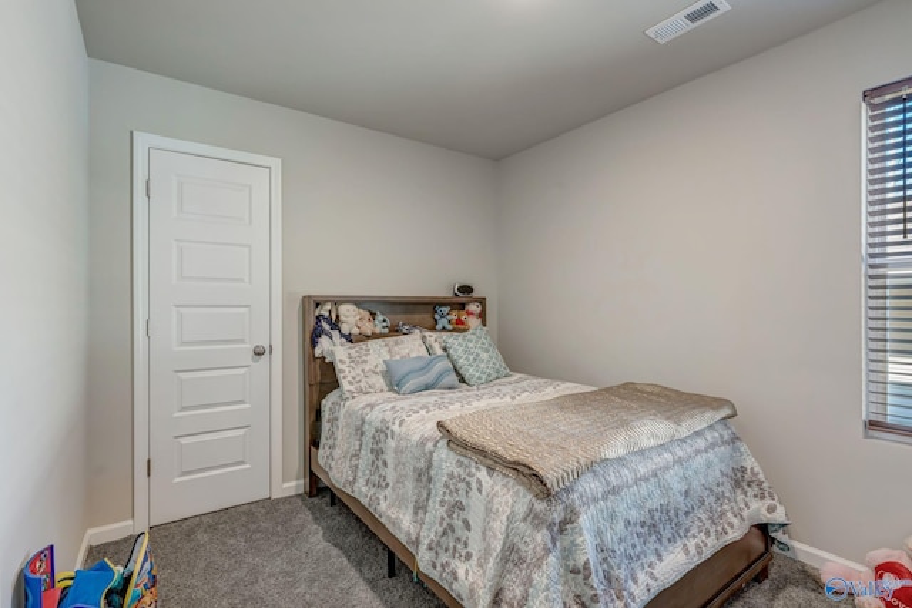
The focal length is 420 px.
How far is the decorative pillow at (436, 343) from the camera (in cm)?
293.7
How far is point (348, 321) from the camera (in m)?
2.889
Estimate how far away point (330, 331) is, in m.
2.809
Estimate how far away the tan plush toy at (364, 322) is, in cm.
298.3
